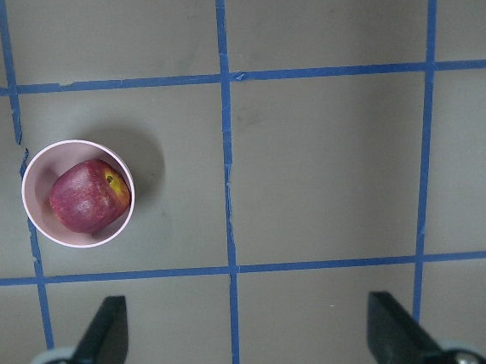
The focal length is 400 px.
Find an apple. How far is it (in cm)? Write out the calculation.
Position in the image: (89, 196)
Edge pixels: (57, 219), (119, 174)
Size in pixels = √((119 − 57)² + (219 − 174)²) = 77 px
Actual size ≈ 8.2 cm
Depth = focal length × actual size ÷ size in pixels = 400 × 8.2 ÷ 77 = 42.6 cm
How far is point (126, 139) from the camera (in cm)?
46.5
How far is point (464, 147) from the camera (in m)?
0.47
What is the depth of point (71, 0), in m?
0.43
